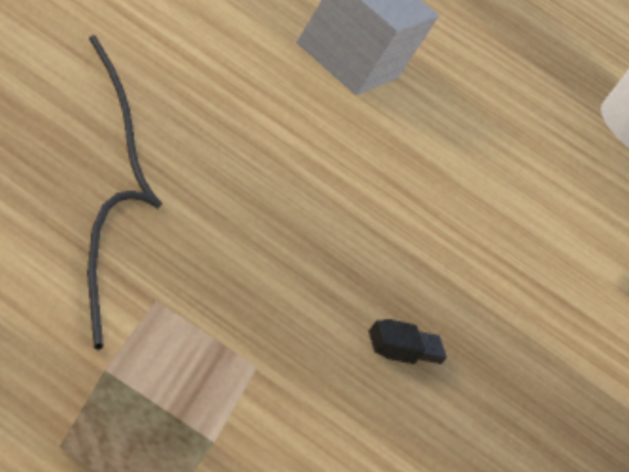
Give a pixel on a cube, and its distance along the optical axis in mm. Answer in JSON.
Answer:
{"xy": [367, 29], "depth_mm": 664}

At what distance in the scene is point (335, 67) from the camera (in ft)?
2.23

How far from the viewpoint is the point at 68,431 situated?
17.01 inches

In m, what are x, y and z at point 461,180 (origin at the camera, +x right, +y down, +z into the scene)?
(0.071, -0.027, 0.670)

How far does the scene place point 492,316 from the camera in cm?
60.1

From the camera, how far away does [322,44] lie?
0.68 meters

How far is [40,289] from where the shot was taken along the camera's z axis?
482 mm

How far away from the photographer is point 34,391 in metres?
0.45

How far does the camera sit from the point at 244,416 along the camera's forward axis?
0.49m

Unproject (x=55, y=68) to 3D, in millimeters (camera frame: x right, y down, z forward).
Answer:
(-111, -72, 578)

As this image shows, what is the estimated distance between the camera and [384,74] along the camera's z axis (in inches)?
27.16
